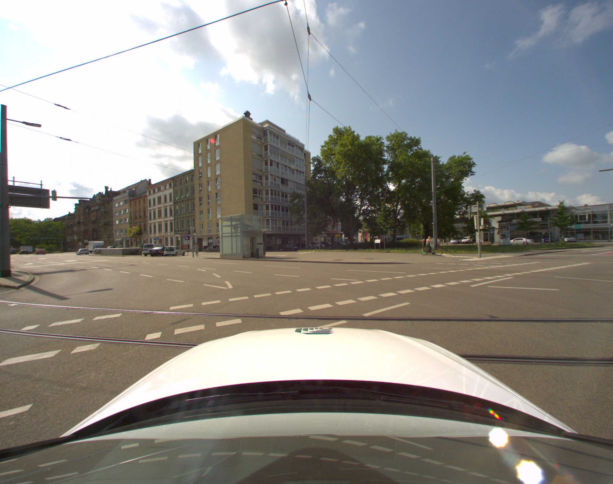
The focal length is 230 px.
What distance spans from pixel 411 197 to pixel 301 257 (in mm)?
20125

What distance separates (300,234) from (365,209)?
15.6 meters

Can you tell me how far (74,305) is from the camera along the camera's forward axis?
6.26m

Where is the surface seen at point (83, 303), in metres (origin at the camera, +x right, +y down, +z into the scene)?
(-6.46, 1.77, 6.53)

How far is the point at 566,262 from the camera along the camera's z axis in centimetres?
1265

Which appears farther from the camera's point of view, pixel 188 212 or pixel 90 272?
pixel 188 212

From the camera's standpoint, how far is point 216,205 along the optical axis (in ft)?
145

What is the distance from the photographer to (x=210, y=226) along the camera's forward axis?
45390 millimetres

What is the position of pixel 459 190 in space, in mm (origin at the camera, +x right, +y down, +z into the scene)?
(24361, -8085, 37529)

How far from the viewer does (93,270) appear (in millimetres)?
16087

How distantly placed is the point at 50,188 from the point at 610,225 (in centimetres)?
8549

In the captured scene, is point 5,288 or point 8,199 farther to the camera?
point 8,199

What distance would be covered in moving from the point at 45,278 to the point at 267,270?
11.2 m

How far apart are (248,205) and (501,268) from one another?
1412 inches

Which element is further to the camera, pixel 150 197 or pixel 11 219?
pixel 150 197

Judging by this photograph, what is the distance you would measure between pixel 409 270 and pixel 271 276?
645 cm

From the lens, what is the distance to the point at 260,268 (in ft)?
44.2

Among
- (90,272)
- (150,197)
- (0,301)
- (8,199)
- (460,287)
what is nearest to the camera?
(460,287)

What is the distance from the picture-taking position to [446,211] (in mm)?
37960

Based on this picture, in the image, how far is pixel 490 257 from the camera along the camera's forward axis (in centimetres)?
1849

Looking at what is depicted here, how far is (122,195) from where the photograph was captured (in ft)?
244

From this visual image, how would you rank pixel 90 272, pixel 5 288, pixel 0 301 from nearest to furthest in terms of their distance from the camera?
pixel 0 301 < pixel 5 288 < pixel 90 272

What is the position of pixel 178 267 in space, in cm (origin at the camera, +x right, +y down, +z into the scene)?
(-893, 180, 1544)
